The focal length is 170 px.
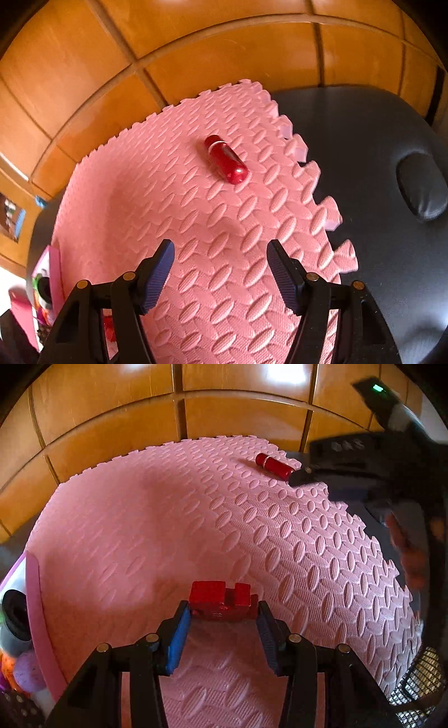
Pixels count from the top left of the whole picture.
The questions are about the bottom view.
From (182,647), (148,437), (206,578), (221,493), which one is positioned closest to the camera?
(182,647)

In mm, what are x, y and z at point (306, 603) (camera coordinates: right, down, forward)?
(71, 38, 133)

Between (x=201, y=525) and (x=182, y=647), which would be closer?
(x=182, y=647)

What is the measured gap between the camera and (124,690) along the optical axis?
8.5 centimetres

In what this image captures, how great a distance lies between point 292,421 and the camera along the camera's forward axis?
36.4 centimetres

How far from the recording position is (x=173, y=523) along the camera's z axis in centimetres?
18.2

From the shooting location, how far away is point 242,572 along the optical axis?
0.149m

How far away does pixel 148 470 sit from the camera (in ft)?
0.847

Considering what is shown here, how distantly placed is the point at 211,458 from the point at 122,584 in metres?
0.262

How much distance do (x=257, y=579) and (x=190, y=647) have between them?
7.8cm

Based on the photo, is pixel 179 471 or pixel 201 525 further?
pixel 179 471

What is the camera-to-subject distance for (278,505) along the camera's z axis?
20.6 cm

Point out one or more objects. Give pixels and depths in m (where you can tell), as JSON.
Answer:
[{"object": "black mesh basket", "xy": [420, 680]}, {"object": "pink foam mat", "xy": [140, 532], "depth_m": 0.173}, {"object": "red notched wooden block", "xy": [221, 600], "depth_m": 0.096}, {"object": "pink-rimmed bin", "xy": [33, 610]}, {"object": "red cylindrical capsule", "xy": [273, 465], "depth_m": 0.237}]

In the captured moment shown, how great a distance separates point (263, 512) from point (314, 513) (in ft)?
0.248

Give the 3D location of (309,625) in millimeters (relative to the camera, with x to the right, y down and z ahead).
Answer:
(71, 54, 122)

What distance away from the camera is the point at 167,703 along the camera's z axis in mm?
85

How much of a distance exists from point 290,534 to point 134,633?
179 millimetres

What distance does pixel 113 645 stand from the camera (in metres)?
0.105
